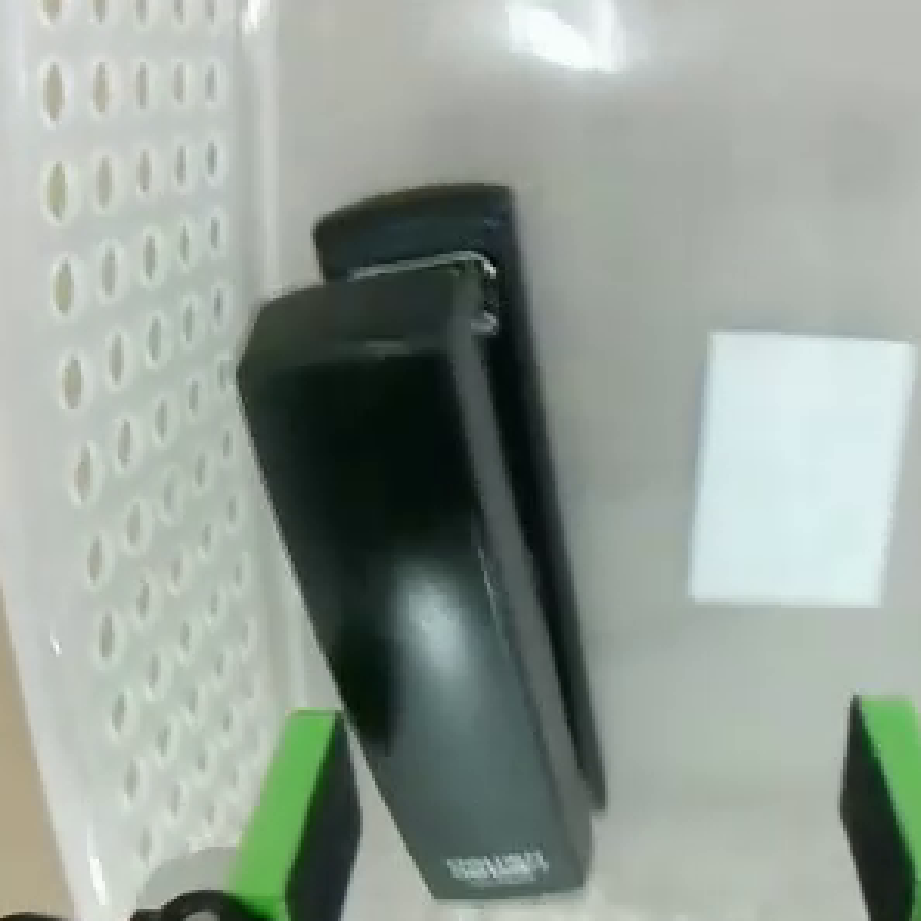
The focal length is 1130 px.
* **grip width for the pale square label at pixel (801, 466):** 36 mm
